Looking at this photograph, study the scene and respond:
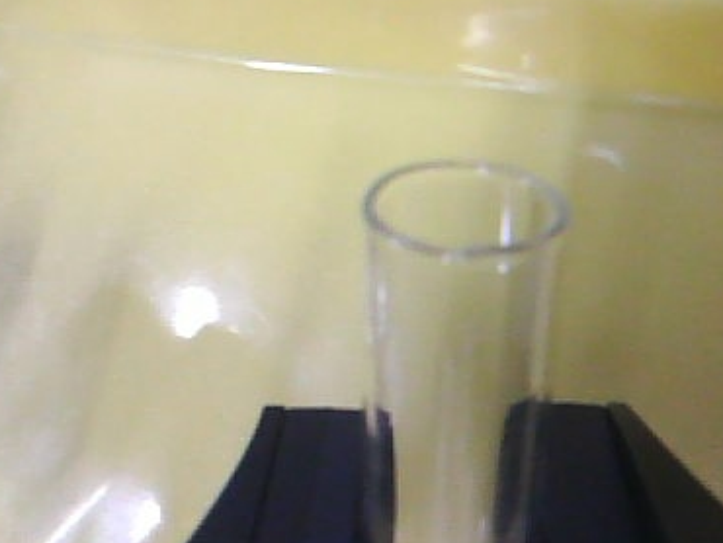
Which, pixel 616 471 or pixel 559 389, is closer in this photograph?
pixel 616 471

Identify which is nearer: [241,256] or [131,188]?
[241,256]

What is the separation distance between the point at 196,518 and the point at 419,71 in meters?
0.114

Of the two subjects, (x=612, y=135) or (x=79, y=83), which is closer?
(x=612, y=135)

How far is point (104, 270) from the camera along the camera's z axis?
258 millimetres

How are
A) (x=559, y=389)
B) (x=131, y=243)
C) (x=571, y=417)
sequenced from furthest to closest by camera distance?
1. (x=131, y=243)
2. (x=559, y=389)
3. (x=571, y=417)

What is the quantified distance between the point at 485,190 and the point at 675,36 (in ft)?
0.169

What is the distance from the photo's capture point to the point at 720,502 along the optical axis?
0.296ft

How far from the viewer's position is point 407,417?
0.190 m

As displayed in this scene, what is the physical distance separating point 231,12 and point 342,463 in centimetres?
14.6

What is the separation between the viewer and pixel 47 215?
27.3 cm

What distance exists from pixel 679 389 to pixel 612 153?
0.047 m

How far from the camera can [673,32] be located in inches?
6.29

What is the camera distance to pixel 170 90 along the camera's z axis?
0.831 feet

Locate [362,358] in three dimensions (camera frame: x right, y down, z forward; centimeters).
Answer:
(0.0, 1.9, 21.0)

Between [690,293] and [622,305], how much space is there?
13 millimetres

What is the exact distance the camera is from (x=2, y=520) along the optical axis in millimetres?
263

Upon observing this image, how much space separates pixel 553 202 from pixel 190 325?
0.098 m

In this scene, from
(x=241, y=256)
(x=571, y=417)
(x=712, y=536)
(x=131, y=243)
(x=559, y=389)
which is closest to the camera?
(x=712, y=536)

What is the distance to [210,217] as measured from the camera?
9.50 inches

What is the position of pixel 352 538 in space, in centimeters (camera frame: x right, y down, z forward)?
(-0.1, 2.5, 9.2)

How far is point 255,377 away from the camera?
22.7cm

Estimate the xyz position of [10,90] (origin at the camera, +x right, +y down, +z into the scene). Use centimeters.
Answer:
(-10.1, -5.3, 28.7)
